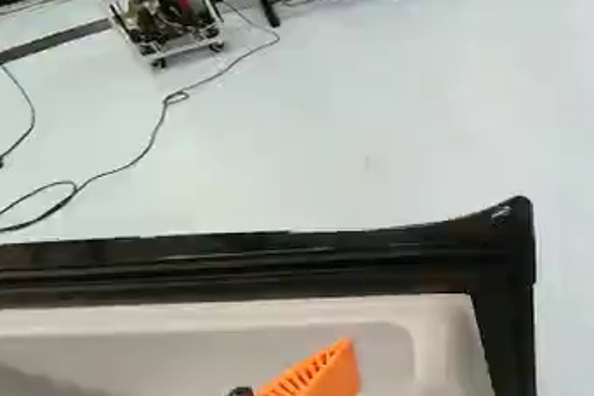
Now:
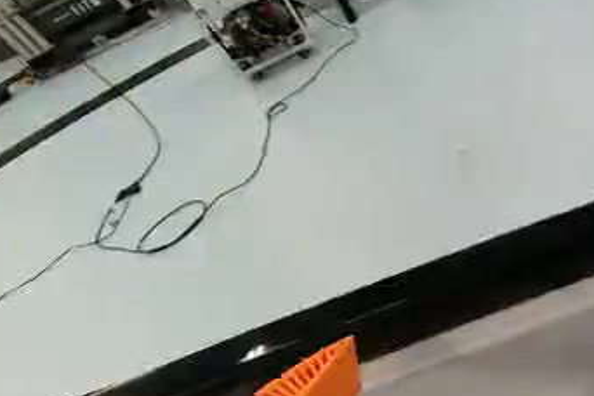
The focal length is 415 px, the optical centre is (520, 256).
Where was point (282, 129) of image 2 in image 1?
[177, 118]
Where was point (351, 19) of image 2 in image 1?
[273, 24]
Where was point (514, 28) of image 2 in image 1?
[435, 56]
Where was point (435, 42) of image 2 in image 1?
[356, 57]
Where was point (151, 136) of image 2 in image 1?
[26, 111]
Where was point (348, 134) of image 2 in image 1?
[251, 131]
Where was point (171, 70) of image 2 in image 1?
[63, 46]
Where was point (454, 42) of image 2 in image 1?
[375, 59]
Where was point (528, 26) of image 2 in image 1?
[448, 56]
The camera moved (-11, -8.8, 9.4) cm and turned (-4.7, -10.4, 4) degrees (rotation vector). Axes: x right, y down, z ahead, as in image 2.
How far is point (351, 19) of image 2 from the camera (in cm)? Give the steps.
Same point in image 1: (273, 24)
Lens distortion: small
With the camera's turn undone = (273, 24) rotated by (4.7, 10.4, -4) degrees = (342, 16)
Parallax in x = 342 - 351 = -9 px, too small to triangulate
Depth ~ 276.4 cm
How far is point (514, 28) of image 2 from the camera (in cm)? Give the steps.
Same point in image 1: (435, 56)
Lens distortion: small
With the camera's turn undone = (435, 56) rotated by (4.7, 10.4, -4) degrees = (494, 22)
Parallax in x = 494 - 514 = -20 px
Pixels from centre = 494 - 520 = -26 px
Depth = (focal length * move right - pixels from centre * move ahead) / parallax = (415 * (-11) - (-26) * 9.4) / (-20) = (-4565 - (-244.4)) / (-20) = -4320.6 / (-20) = 216.0 cm
